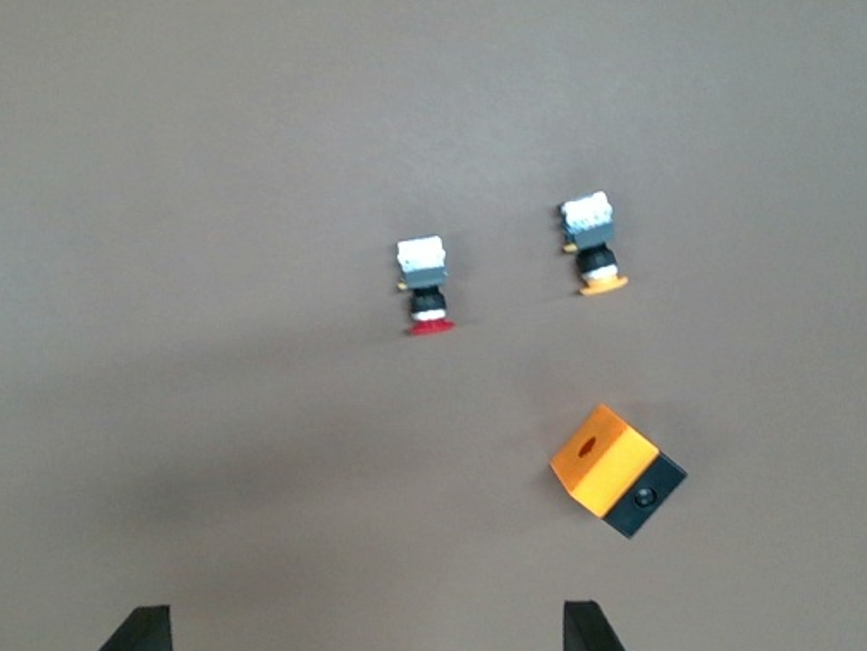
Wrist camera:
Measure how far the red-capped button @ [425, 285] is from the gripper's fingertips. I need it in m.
0.398 metres
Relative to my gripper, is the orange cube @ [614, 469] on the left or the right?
right
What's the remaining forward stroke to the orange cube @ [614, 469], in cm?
35.0 centimetres
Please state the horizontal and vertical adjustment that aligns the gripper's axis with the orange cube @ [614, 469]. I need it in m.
0.173 metres to the right, 0.056 metres down
